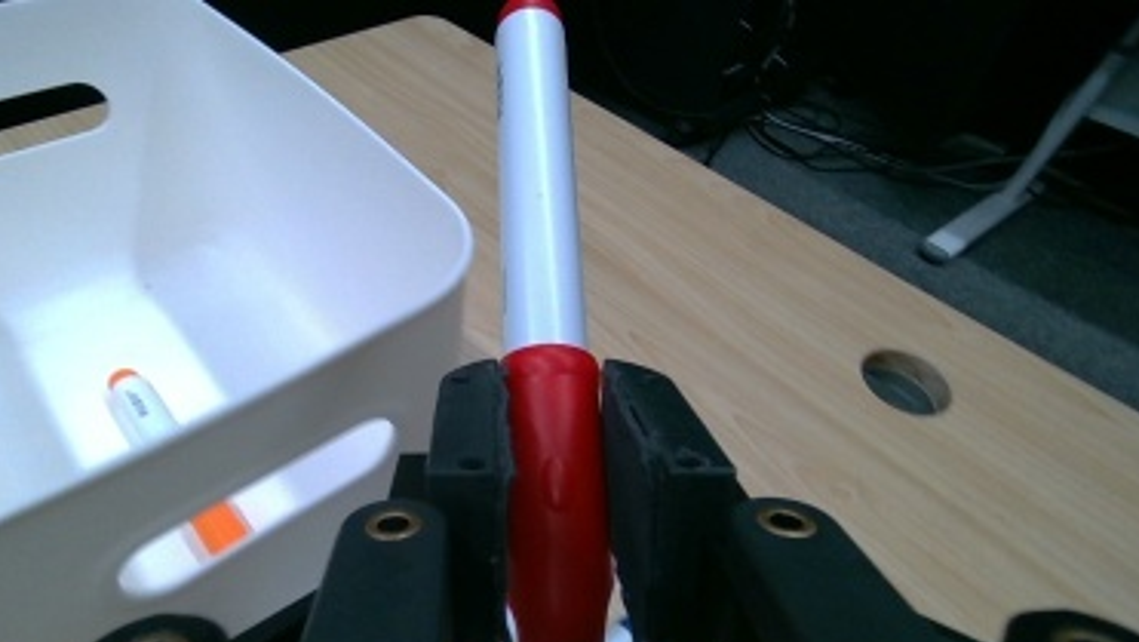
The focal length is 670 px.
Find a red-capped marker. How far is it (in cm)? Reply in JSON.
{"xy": [557, 542], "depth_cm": 8.9}
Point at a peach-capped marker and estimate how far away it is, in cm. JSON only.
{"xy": [142, 416], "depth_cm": 30.2}
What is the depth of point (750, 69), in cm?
177.9
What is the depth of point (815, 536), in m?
0.07
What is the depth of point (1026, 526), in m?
0.32
